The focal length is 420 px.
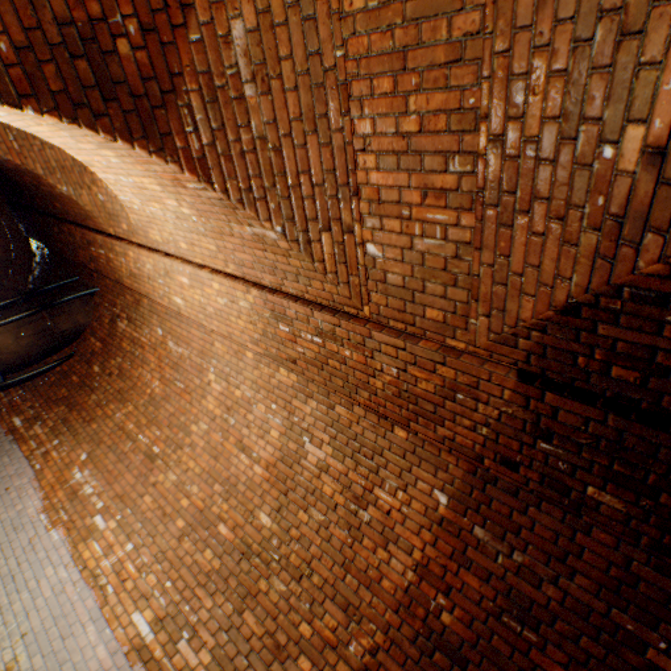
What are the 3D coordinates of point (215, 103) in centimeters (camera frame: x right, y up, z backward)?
(-76, 148, -281)

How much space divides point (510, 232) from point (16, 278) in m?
12.9

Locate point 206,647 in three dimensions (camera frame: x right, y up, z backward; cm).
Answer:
(-118, -288, -376)

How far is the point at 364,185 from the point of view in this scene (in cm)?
268

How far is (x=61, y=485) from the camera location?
5.83m

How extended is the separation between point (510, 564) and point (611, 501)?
1.02m

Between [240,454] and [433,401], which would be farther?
[240,454]

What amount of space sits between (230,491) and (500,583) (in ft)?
10.1

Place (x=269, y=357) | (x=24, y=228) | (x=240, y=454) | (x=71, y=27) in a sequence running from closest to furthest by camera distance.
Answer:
1. (x=71, y=27)
2. (x=269, y=357)
3. (x=240, y=454)
4. (x=24, y=228)

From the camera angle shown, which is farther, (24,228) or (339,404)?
(24,228)

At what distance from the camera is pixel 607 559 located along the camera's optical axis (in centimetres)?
252

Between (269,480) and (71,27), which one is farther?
(269,480)

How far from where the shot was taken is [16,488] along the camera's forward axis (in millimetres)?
5934

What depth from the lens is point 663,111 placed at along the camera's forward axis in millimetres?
1325

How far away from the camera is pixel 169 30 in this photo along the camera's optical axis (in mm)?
2641

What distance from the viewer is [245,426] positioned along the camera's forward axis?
5.04 metres

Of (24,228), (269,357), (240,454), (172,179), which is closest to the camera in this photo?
(172,179)

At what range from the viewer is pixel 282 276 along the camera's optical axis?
12.2 feet

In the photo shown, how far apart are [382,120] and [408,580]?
3.41 metres

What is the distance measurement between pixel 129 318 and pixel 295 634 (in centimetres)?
567

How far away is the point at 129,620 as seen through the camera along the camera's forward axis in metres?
4.11

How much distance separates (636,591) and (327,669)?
96.1 inches

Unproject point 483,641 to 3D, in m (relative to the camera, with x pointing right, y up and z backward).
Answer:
(1.09, -2.25, -2.96)
